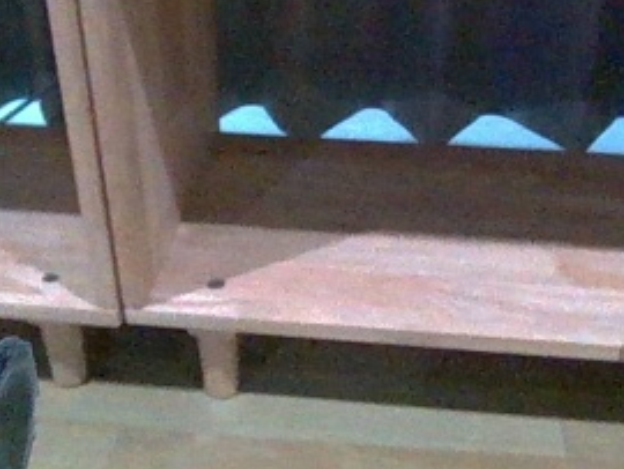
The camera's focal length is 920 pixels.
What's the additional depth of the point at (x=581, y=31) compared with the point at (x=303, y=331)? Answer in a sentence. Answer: Taking the point at (x=303, y=331) as the reference, the point at (x=581, y=31) is farther away by 12.5 cm.
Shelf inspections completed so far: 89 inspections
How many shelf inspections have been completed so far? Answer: A total of 89 inspections have been completed so far.
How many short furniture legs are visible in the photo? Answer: Two legs.
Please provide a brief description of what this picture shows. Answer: The picture shows the lower part of wooden shelving standing on a pale wooden floor, with a dark backdrop and bright, pale blue curved shapes behind it.
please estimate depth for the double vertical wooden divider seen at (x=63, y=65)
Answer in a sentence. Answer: The scene depth at the double vertical wooden divider seen at (x=63, y=65) is 63.0 cm.
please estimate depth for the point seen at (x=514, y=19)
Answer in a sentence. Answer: Along the camera's viewing axis, the point seen at (x=514, y=19) is 89.3 cm out.
